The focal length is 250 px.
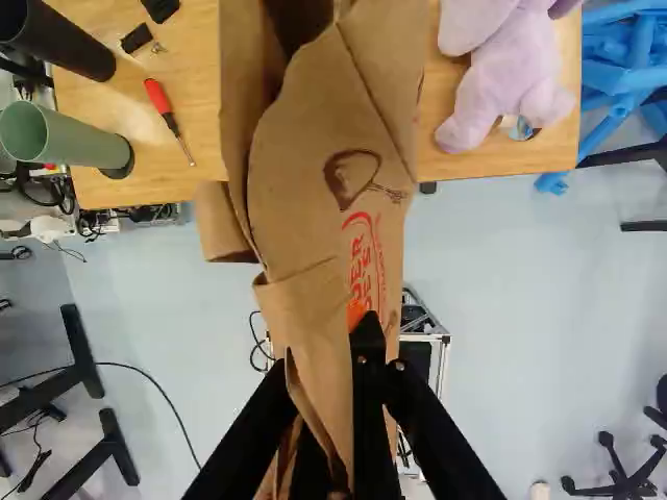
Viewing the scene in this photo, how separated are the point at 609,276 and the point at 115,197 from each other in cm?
194.0

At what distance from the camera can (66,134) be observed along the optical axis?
377mm

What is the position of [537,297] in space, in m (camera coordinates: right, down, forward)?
(0.975, 0.191, 1.233)

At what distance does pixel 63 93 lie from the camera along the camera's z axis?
494 millimetres

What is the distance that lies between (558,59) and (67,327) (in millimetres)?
2212

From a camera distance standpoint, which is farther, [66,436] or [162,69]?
[66,436]

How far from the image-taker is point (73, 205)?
2.685ft

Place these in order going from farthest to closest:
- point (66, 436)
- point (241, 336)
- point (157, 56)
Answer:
point (66, 436)
point (241, 336)
point (157, 56)

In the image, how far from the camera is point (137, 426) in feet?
4.88

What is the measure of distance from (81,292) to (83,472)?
3.139 ft

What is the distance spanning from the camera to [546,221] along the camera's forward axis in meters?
1.16

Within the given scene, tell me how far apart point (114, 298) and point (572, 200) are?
2385mm

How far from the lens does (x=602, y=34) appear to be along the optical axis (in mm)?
821

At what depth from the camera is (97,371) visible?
56.22 inches

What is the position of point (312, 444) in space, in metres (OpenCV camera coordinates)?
(-0.011, 0.067, 0.090)

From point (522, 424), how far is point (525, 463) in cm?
27.3

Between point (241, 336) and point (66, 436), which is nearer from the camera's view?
point (241, 336)

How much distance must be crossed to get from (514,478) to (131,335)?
236.7 centimetres

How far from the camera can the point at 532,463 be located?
1.40 meters

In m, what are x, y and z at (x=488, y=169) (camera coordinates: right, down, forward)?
(0.292, -0.180, 0.496)

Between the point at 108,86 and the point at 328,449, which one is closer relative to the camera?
the point at 328,449

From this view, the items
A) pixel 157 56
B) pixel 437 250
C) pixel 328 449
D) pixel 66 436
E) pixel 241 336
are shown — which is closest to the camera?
pixel 328 449

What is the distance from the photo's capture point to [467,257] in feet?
3.99
